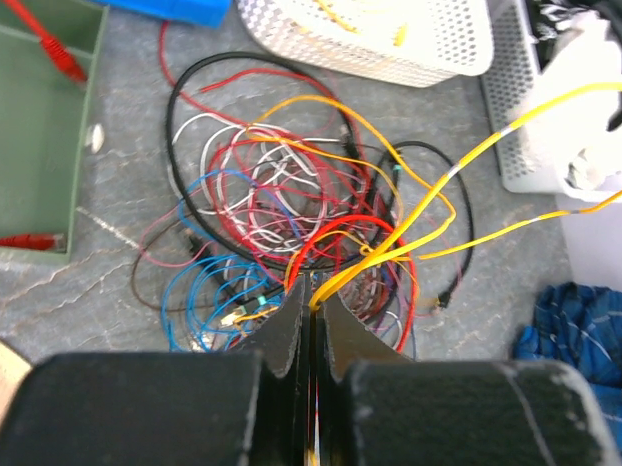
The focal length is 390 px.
| farthest of the green tray at pixel (33, 144) and the spot at (460, 240) | The spot at (460, 240) |
| true distance the spot at (588, 78) to the green tray at pixel (33, 144) | 67.0 centimetres |
| more distant: the spot at (323, 232) or the spot at (376, 164) | The spot at (376, 164) |
| more remote of the spot at (368, 289) and the spot at (588, 78) | The spot at (588, 78) |
| nearer of the spot at (510, 352) and the spot at (318, 156) | The spot at (318, 156) |
| line length the spot at (510, 352) to the spot at (318, 156) | 39.6 centimetres |
| est. distance the spot at (376, 164) to the spot at (368, 289) | 15.6 centimetres |
| straight-line distance the spot at (460, 240) to the spot at (323, 232) | 25.2 centimetres |
